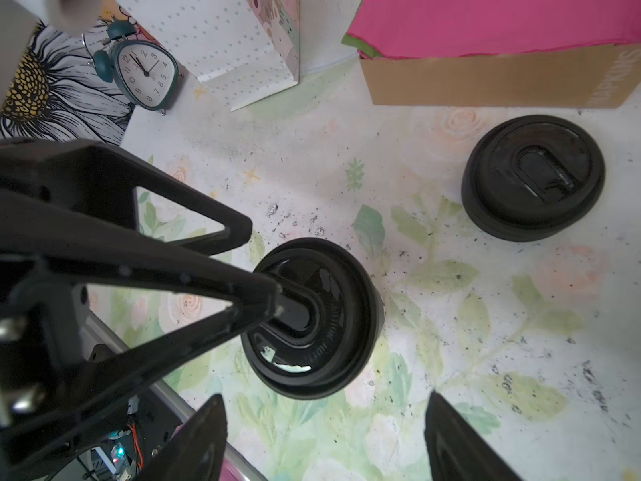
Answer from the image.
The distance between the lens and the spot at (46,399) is 7.5 centimetres.
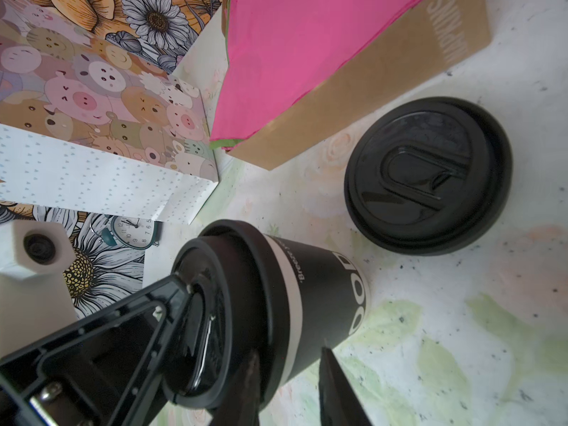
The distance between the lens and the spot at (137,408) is 10.7 centimetres.
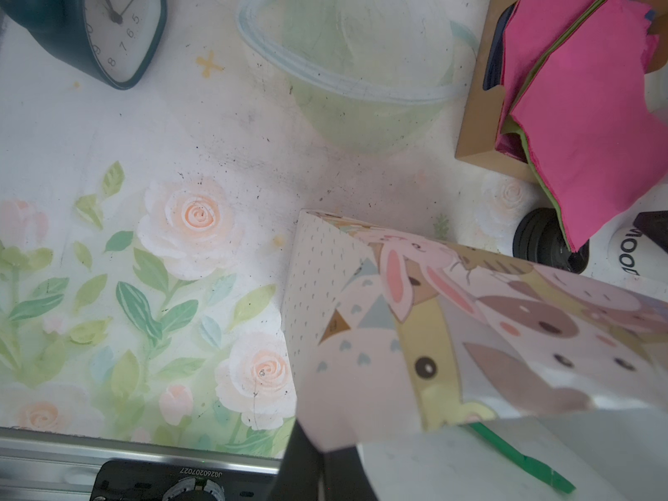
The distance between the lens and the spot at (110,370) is 27.0 centimetres.
